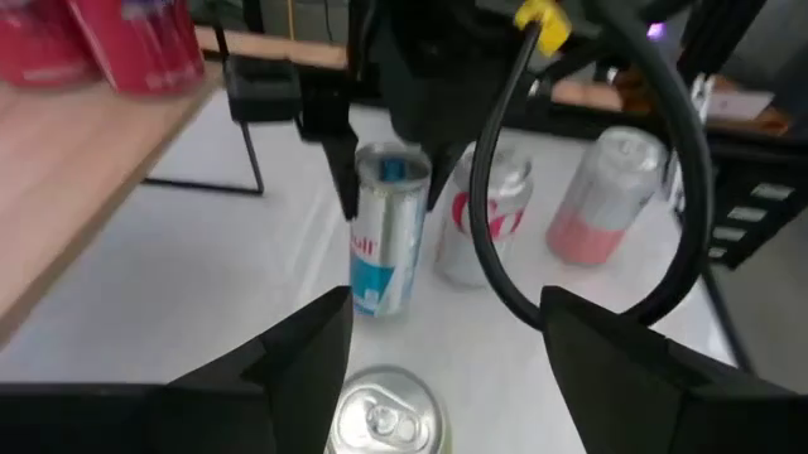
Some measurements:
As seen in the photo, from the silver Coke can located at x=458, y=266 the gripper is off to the left.
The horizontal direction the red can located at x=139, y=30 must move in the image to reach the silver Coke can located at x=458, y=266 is right.
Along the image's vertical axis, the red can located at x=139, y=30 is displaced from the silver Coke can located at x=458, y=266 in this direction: up.
